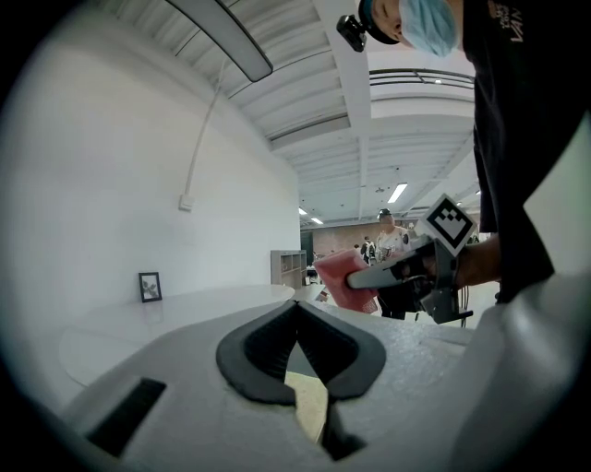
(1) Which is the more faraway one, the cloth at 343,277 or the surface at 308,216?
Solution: surface at 308,216
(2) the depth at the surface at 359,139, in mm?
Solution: 1709
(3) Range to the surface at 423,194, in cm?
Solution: 320.3
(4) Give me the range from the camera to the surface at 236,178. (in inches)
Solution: 49.9
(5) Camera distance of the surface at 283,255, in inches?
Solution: 68.3
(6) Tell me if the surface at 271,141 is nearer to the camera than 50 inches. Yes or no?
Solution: No.
